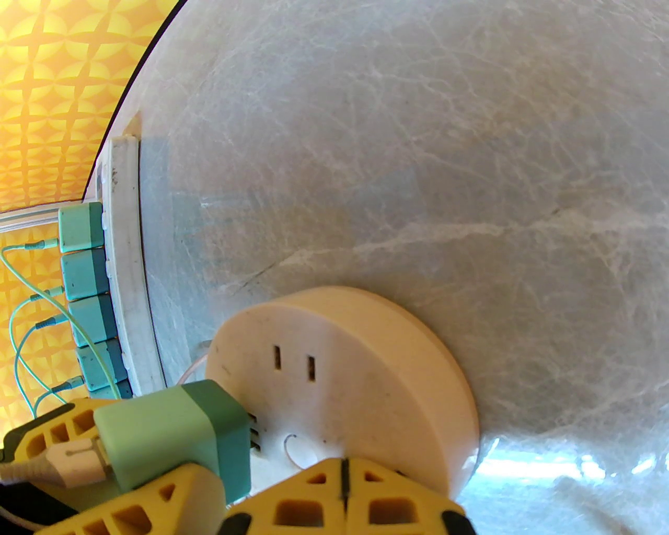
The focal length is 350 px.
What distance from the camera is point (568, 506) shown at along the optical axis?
7.4 cm

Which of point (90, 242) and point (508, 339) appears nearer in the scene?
point (508, 339)

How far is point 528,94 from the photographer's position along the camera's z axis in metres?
0.069

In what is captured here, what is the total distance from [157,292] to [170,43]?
205 mm

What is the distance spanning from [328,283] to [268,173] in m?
0.054

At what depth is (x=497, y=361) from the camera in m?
0.088

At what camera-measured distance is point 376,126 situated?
10.1 cm

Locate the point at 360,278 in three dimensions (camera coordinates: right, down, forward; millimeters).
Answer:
(8, -3, 116)

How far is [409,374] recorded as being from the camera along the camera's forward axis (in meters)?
0.078

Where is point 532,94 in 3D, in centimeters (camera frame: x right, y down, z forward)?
(5.0, -4.9, 6.8)

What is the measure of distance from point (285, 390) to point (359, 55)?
0.363 feet

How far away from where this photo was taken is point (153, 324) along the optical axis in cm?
27.3

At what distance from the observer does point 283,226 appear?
13.7 centimetres

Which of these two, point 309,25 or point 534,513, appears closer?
point 534,513

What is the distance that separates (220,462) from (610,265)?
0.390 ft

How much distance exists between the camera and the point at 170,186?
208 millimetres

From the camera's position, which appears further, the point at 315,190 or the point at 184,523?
the point at 315,190

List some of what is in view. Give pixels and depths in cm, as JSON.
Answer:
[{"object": "round cream socket", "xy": [355, 365], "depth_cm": 8.3}, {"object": "green plug", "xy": [172, 439], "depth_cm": 7.8}, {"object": "white power strip", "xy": [125, 261], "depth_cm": 25.0}]
